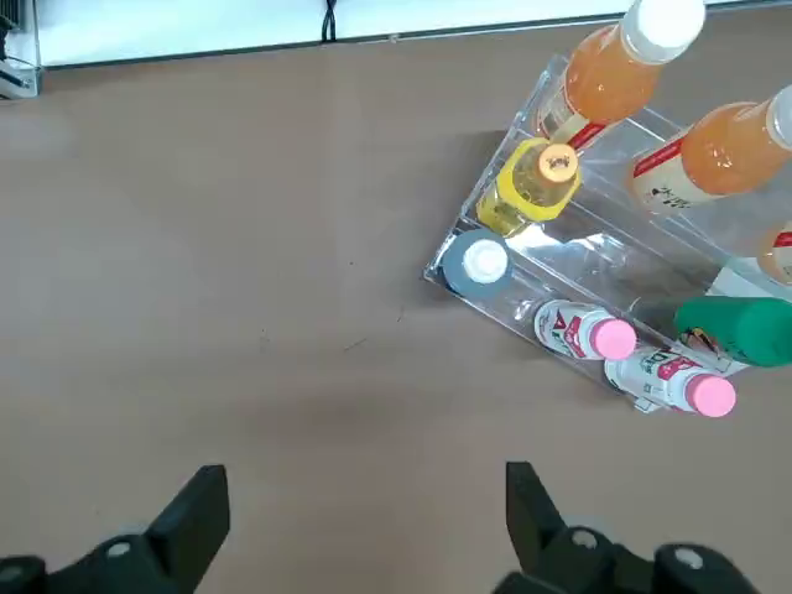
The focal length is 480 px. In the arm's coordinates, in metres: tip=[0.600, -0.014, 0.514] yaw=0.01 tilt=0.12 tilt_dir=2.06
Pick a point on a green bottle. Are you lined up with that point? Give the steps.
Green bottle: pixel (749, 328)
Going straight down, the gripper lands at: (413, 335)
Error right in the picture ~ 0.311 m
Error up in the picture ~ 0.021 m
Picture right, in the arm's axes = (cos(yaw), sin(yaw)) = (cos(0.01), sin(0.01)) = (1.000, 0.010)
Picture up, in the arm's axes = (-sin(yaw), cos(yaw)) = (-0.010, 1.000)
Move = error right * picture right + error up * picture up = 0.311 * (1.000, 0.010) + 0.021 * (-0.010, 1.000) = (0.311, 0.024) m
Target = tip + move = (0.600, -0.014) + (0.311, 0.024) = (0.911, 0.010) m
Length of the move = sqrt(0.311**2 + 0.024**2) = 0.312 m
Lined up (within 0.02 m)? 0.312 >= 0.02, so no
